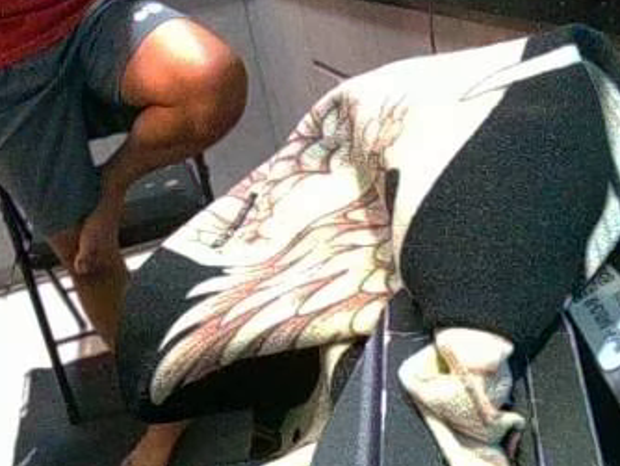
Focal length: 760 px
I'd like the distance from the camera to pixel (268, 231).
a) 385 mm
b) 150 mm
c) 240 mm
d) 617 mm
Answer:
b
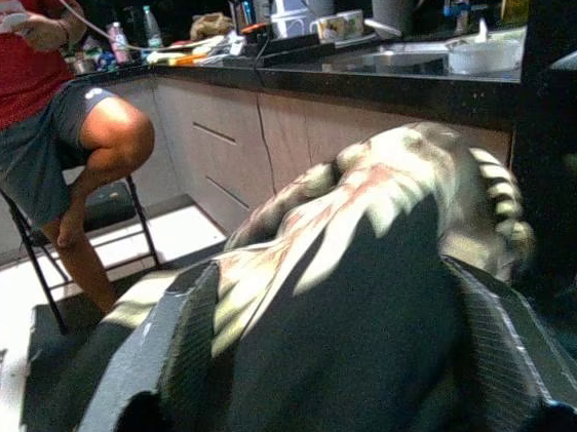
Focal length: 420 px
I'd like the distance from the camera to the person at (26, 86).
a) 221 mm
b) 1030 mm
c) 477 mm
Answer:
b
